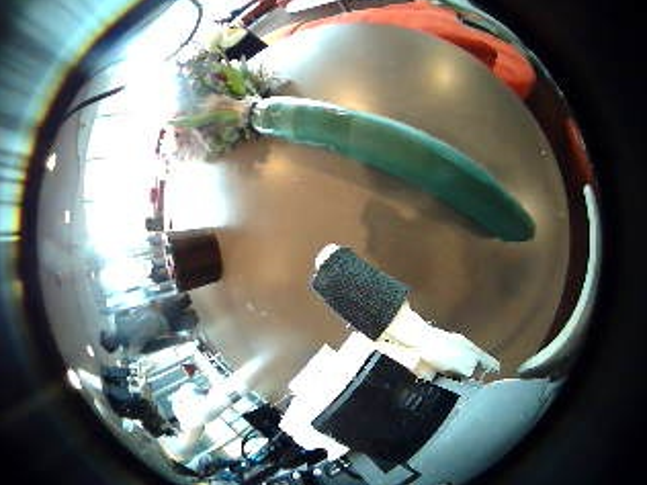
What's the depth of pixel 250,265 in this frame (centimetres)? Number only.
20.6
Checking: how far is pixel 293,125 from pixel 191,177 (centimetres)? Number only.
38.3
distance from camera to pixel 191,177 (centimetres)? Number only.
29.8
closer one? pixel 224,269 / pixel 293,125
pixel 293,125
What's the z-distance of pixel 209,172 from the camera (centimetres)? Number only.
24.4
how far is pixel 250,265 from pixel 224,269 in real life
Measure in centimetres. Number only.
9.2
